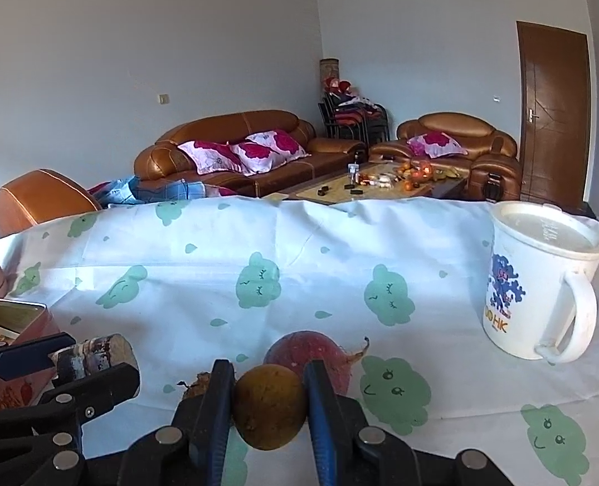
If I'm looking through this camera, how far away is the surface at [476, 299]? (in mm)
281
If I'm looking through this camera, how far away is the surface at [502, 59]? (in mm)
2976
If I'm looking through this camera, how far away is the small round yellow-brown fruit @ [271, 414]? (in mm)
97
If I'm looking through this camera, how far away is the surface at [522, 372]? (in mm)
195
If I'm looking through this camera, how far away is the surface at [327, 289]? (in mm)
309
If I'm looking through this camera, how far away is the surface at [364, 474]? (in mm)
64
